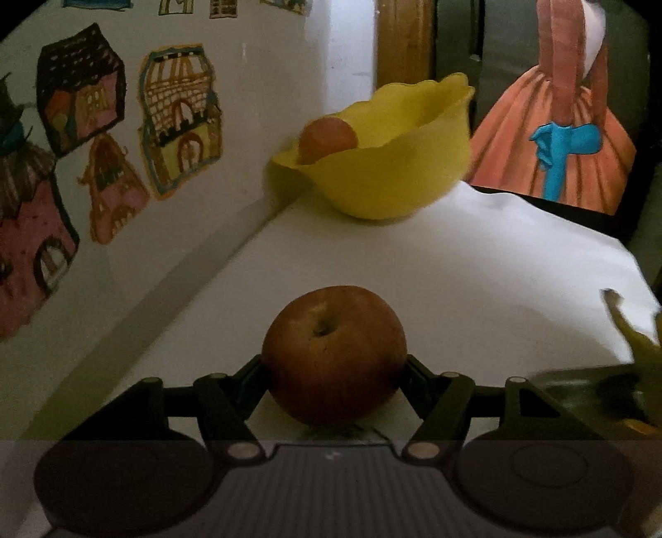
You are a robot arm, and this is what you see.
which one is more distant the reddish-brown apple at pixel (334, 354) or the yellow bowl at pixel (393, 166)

the yellow bowl

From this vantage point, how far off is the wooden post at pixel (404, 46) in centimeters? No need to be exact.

roughly 33 cm

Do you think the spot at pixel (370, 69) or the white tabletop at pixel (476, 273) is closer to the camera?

the white tabletop at pixel (476, 273)

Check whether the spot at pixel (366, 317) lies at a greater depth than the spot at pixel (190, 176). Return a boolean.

false

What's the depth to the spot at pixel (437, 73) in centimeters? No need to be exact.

roughly 50 cm

